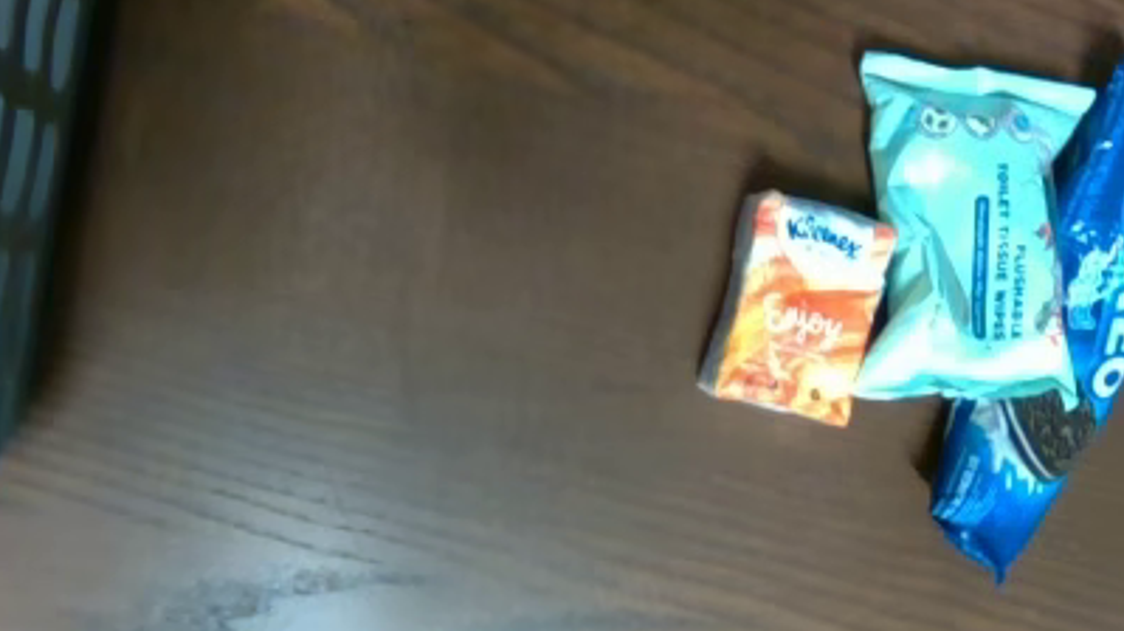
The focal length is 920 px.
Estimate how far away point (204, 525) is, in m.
0.318
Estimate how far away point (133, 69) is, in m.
0.296
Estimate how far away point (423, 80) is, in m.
0.311
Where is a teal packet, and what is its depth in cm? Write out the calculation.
Location: (973, 125)
Edges: (968, 395), (977, 69)
Size in the image = √((977 - 968)² + (395 - 69)²) = 326 px
Physical size ≈ 11.7 cm
Distance from the camera = focal length · physical size / size in the image = 920 · 11.7 / 326 = 33.0 cm
